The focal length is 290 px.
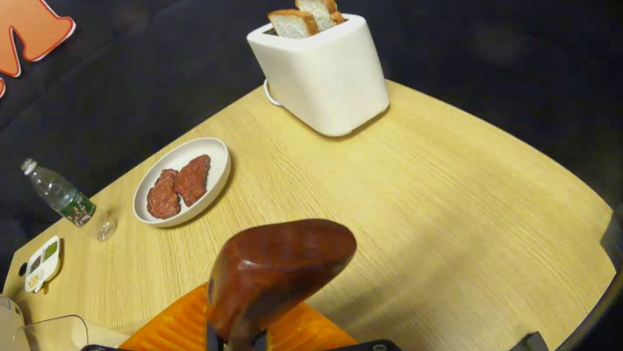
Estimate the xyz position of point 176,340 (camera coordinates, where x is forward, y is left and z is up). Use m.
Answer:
(0.078, 0.043, -0.071)

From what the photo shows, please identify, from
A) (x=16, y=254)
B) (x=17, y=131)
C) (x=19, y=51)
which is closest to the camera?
(x=19, y=51)

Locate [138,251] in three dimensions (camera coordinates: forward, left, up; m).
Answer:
(0.377, 0.269, -0.147)

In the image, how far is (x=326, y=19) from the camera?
32.4 centimetres

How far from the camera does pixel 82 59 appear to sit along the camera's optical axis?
41.4 centimetres

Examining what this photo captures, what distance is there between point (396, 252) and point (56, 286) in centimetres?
61.5

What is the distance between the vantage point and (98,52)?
0.426 meters

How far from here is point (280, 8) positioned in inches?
22.74

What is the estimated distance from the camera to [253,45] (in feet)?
1.377

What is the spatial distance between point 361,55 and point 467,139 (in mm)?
184

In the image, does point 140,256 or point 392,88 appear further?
point 392,88

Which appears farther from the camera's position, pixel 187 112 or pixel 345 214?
pixel 187 112

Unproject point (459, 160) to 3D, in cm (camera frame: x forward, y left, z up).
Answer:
(31.4, -18.5, 1.7)

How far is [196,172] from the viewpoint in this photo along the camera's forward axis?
0.450m

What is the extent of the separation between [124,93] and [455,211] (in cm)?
67.7

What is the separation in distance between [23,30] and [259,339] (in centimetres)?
75.3

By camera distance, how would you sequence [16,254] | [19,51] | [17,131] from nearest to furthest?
[19,51] < [17,131] < [16,254]

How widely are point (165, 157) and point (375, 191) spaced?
0.409 meters

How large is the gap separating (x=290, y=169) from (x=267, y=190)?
0.049m

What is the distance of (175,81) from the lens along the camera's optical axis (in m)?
0.564

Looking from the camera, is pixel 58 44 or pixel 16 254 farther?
pixel 16 254

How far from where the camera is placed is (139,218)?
1.275 feet

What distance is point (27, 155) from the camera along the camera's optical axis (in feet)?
1.459
